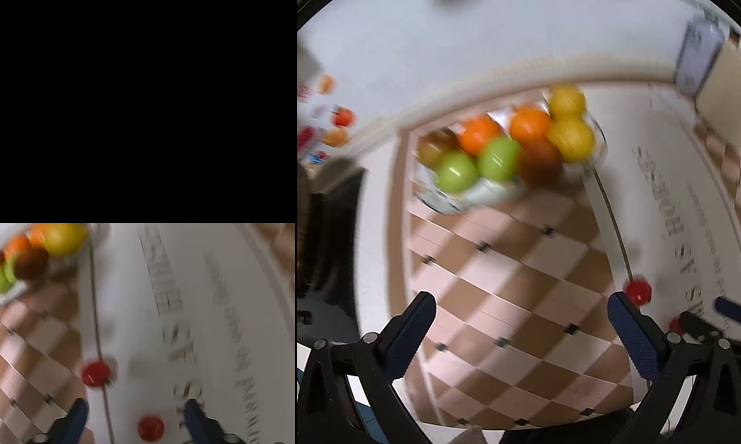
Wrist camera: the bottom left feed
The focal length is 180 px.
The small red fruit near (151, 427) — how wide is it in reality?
Around 1.0 in, I'd say.

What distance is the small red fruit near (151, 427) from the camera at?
Somewhere near 6.3 in.

